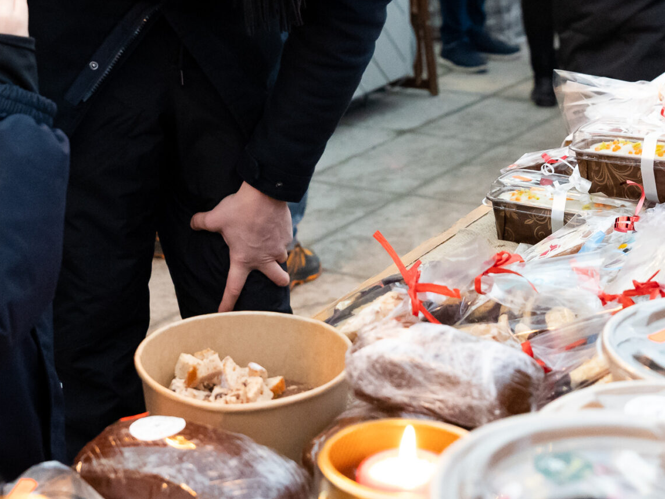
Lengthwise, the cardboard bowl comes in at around 19 cm.
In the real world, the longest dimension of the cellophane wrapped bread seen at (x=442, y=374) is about 16 cm.
